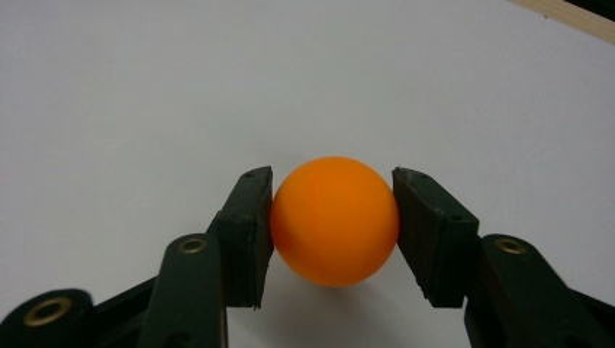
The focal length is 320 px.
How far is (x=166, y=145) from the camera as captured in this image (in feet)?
0.520

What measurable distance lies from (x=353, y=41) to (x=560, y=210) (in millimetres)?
154

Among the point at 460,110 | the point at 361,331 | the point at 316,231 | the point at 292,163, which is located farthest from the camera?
the point at 460,110

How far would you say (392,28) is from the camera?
0.219m

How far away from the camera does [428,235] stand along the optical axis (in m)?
0.075

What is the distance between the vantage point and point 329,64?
19.7 centimetres

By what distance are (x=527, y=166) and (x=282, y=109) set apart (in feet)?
0.450

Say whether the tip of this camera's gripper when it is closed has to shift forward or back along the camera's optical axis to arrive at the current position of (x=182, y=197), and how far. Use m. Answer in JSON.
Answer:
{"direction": "forward", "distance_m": 0.033}

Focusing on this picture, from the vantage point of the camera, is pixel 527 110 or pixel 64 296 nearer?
pixel 64 296

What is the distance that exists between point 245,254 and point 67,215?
111 millimetres

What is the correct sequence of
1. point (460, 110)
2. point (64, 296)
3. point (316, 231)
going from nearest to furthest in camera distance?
point (64, 296) → point (316, 231) → point (460, 110)

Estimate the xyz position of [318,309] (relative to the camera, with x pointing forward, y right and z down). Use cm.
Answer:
(12.6, 0.5, 5.4)

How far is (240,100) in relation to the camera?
17.7cm

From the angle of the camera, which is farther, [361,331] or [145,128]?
[145,128]

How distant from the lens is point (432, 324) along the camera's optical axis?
0.126 m

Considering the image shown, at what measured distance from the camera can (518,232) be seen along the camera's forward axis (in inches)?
5.88

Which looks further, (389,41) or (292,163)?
(389,41)

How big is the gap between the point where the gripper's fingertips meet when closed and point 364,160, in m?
0.057

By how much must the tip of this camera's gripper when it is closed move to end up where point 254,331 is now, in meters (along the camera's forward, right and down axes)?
(0.008, -0.029, 0.052)

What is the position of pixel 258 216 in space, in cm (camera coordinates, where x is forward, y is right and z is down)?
(7.8, -1.2, 1.0)

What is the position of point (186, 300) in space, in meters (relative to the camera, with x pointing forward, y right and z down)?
(0.053, -0.020, 0.021)

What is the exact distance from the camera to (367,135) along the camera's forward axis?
0.172 metres

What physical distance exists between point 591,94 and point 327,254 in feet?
0.745

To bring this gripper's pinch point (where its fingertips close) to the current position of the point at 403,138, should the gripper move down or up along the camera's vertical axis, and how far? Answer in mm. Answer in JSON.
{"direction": "up", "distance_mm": 28}

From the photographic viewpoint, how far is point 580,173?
0.170m

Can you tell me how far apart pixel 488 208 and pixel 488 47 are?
128 millimetres

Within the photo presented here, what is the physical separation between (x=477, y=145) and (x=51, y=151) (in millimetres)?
220
